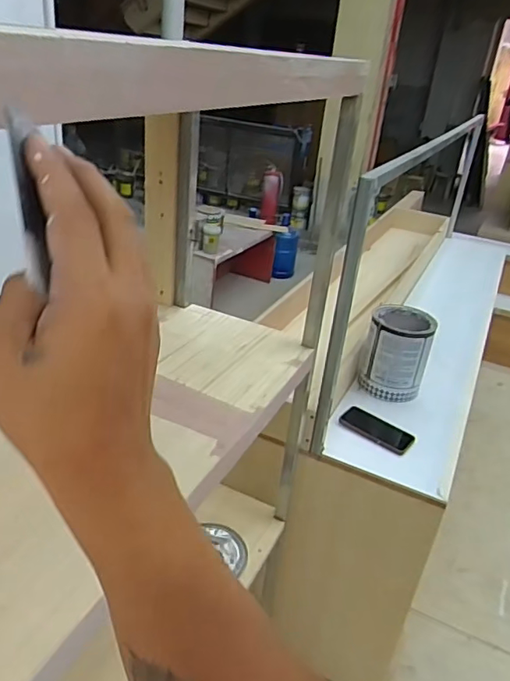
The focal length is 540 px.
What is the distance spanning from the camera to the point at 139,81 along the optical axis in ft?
1.123

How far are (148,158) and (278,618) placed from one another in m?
1.103

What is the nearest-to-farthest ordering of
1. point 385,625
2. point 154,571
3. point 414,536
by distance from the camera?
point 154,571
point 414,536
point 385,625

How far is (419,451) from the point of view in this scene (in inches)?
45.89

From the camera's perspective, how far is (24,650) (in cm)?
44.8

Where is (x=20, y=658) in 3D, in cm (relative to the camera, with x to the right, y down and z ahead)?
(-19.3, 26.2, 44.3)

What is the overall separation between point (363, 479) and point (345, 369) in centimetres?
39.1

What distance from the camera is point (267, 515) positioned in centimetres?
114.5

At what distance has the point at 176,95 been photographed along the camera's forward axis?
0.373 m

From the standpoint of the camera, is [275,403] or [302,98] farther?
[275,403]

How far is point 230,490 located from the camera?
1.168 metres

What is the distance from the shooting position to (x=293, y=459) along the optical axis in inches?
42.79

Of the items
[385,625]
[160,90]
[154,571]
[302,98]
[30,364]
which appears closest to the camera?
[30,364]

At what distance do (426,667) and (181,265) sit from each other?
125.7 cm

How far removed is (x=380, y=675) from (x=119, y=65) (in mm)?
1444

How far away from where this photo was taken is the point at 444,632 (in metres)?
1.499

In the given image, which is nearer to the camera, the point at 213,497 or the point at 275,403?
the point at 275,403

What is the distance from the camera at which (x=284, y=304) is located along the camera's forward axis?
1655mm

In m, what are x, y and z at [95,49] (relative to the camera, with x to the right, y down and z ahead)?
(-0.090, -0.163, 0.303)

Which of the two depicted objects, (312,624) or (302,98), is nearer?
(302,98)

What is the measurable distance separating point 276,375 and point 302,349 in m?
0.107

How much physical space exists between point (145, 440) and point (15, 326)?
0.078m

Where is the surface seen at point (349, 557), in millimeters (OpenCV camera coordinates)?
(217, 496, 1230)
